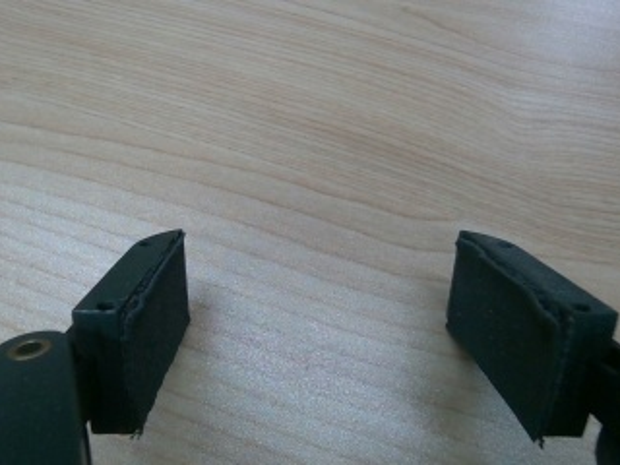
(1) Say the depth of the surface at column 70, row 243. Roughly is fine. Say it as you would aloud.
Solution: Four inches.
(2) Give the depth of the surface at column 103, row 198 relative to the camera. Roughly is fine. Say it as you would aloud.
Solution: Five inches.
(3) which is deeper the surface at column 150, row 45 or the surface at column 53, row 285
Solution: The surface at column 150, row 45.
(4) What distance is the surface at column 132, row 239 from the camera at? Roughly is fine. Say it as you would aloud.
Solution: Five inches.
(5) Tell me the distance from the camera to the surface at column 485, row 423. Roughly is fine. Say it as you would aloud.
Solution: Four inches.
